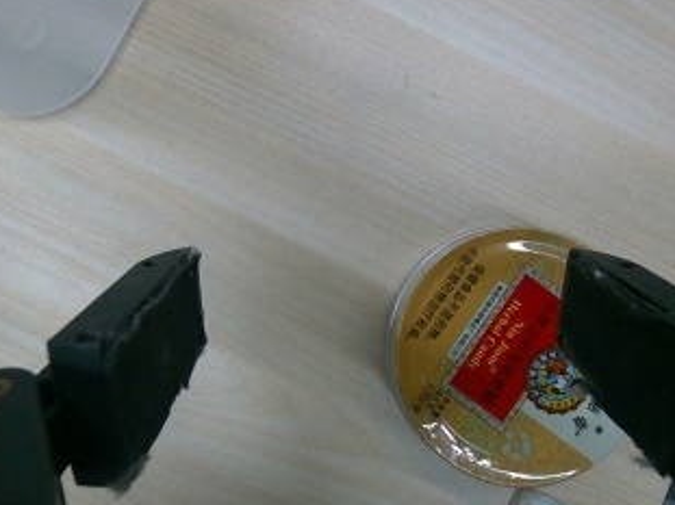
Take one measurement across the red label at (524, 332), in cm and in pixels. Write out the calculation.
Actual size ≈ 3.6 cm
Edges: (476, 401), (553, 293)
Size in the image = √((553 - 476)² + (401 - 293)²) = 133 px
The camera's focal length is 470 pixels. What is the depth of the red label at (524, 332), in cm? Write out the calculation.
Distance from the camera = focal length · actual size / size in the image = 470 · 3.6 / 133 = 12.7 cm
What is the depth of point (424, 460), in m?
0.147
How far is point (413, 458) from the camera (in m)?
0.147
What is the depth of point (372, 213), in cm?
15.1
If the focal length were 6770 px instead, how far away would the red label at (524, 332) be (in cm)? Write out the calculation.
Distance from the camera = focal length · actual size / size in the image = 6770 · 3.6 / 133 = 183.2 cm
